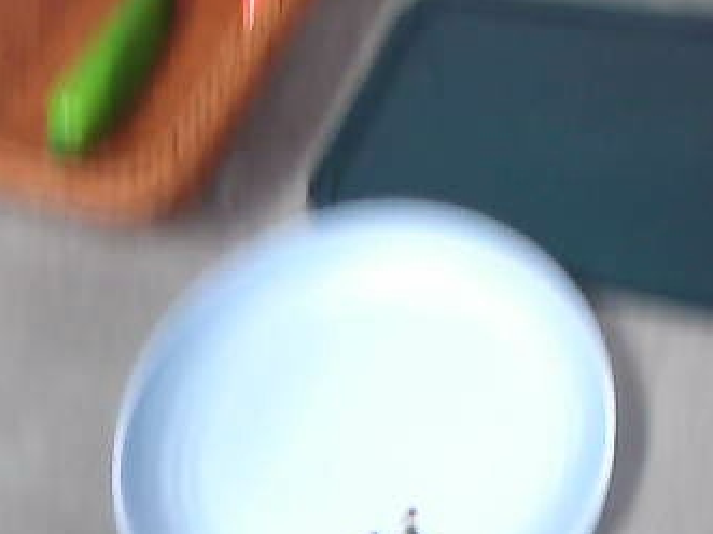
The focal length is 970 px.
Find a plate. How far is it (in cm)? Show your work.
Position in the image: (354, 397)
Edge pixels: (113, 462), (612, 391)
Apparent span = √((612 − 113)² + (462 − 391)²) = 504 px
True span ≈ 20.4 cm
Depth = focal length × true span ÷ apparent span = 970 × 20.4 ÷ 504 = 39.3 cm
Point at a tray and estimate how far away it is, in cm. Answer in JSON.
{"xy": [655, 149], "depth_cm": 42.7}
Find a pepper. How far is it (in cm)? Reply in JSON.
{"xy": [113, 52], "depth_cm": 48.3}
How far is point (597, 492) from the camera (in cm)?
36.5
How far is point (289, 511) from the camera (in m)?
0.392
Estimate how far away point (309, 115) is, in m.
0.489
